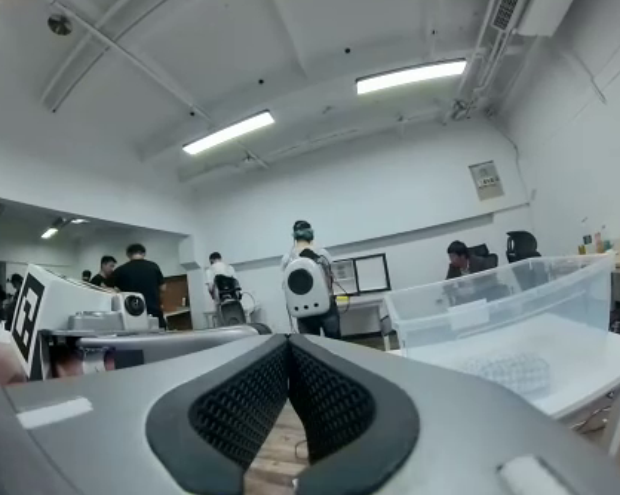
* **farthest of point x=484, y=237 and point x=399, y=25:** Point x=484, y=237.
* **point x=126, y=89 z distance from camera:** 1.69 meters.
* **deeper object, point x=135, y=283 vs point x=430, y=347:** Point x=135, y=283.
* **spatial distance point x=399, y=25 to point x=135, y=283:** 4.01 meters.
* **depth reading for point x=328, y=236:** 3.43 meters.
* **lens-to-point x=321, y=237 distance:** 3.46 meters.
